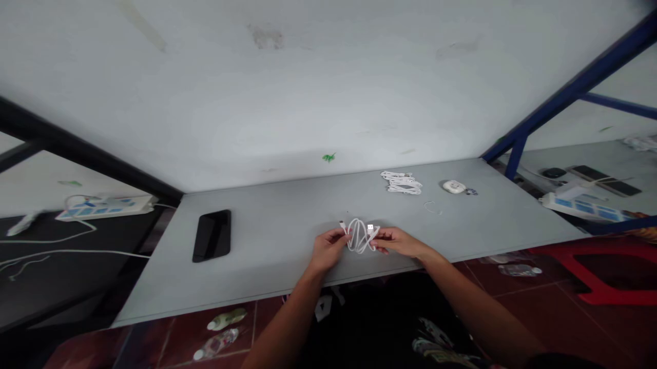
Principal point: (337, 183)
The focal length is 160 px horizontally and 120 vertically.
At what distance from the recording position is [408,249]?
13.77 inches

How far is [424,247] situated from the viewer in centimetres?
35.2

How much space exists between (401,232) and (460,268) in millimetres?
1036

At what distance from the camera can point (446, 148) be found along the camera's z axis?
591mm

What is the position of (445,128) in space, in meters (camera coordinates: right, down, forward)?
(0.369, -0.248, 0.563)

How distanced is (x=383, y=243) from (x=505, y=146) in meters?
0.637

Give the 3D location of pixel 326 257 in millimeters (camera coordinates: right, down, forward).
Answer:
(-22, 202, 333)

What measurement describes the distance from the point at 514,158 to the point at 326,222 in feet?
2.296

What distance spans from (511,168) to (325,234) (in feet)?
2.345

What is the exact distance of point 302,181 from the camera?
561 mm

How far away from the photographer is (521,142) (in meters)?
0.540

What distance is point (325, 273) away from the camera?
339 millimetres

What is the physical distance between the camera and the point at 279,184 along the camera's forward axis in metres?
0.548

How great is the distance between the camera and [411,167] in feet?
1.985

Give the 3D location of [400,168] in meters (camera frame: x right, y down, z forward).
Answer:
(0.230, -0.069, 0.600)

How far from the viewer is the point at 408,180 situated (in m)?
0.554

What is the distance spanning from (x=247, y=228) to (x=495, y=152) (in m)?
0.913
